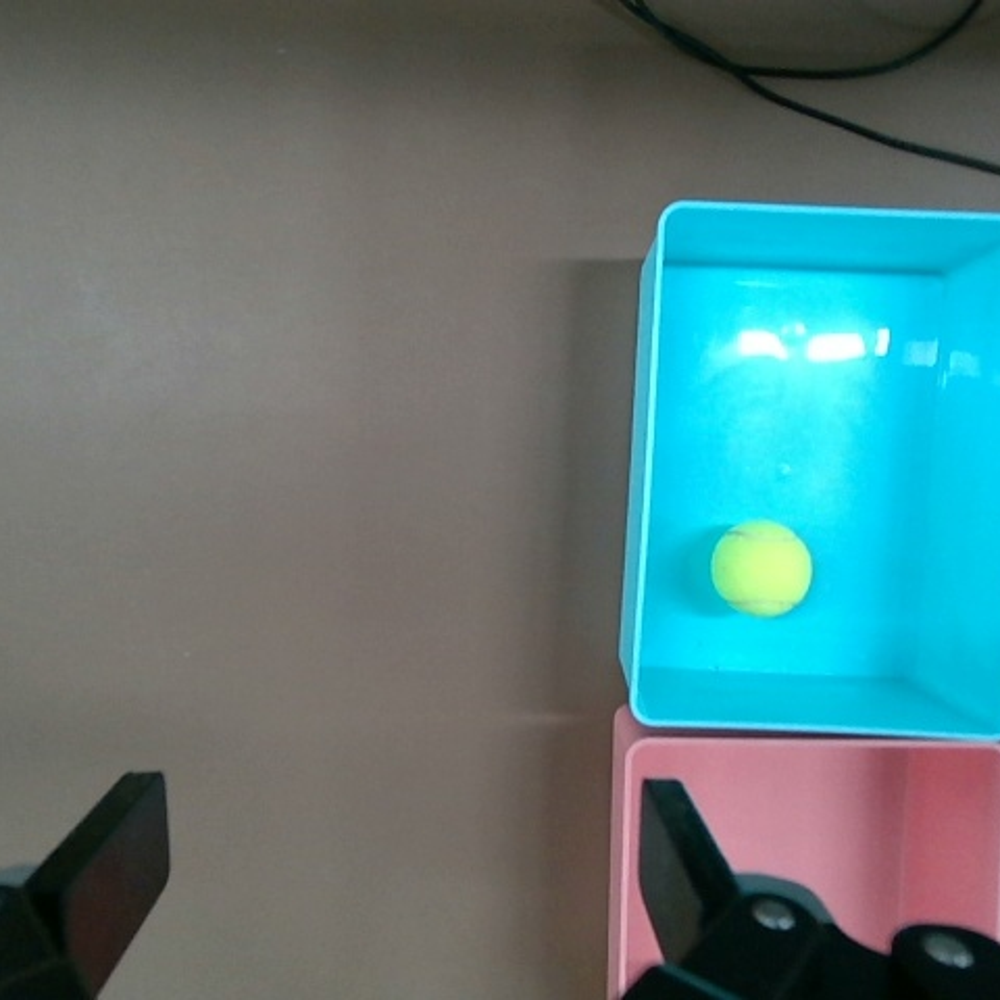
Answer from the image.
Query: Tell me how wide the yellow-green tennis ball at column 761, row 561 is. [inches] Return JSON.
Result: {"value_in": 2.5}
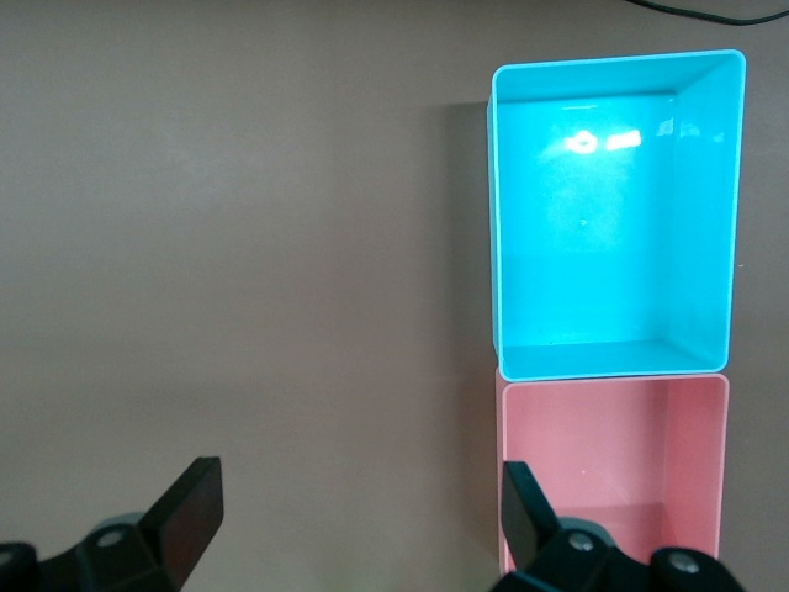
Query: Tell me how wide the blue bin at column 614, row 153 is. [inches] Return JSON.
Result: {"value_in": 9.5}
